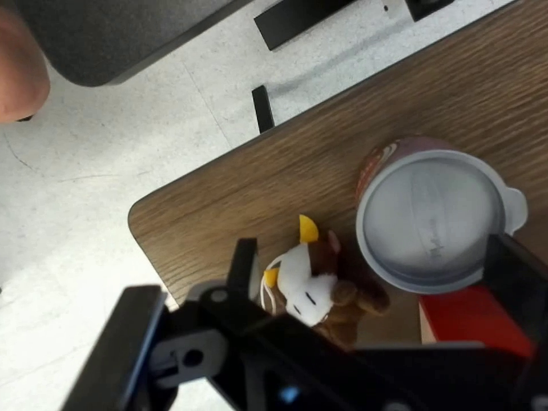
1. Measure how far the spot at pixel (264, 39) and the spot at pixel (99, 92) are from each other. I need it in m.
Roughly 0.407 metres in a straight line.
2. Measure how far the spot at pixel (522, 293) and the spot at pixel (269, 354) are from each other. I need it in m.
Roughly 0.092 metres in a straight line.
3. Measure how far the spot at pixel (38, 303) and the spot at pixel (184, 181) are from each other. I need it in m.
Roughly 1.166 metres in a straight line.
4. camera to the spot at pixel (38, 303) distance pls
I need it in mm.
The spot at pixel (38, 303) sits about 1216 millimetres away.
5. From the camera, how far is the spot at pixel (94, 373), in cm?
The depth is 8.7 centimetres.
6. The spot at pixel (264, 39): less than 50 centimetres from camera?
no
